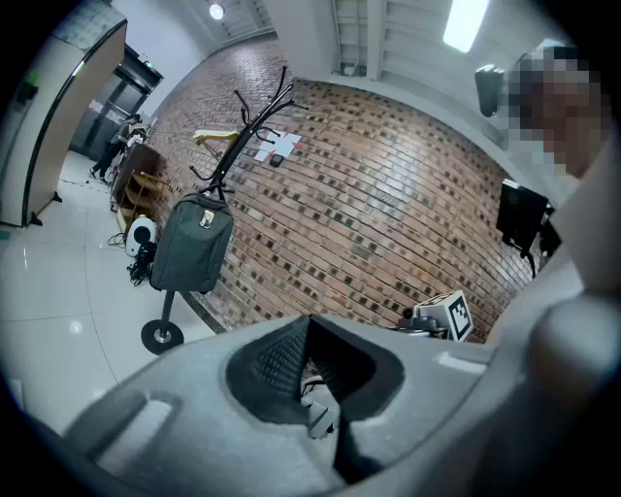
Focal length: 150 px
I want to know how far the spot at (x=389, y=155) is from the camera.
approximately 83.2 cm
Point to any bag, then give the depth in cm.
(x=192, y=244), 47.9 cm
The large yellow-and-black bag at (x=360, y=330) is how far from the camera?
large yellow-and-black bag not found
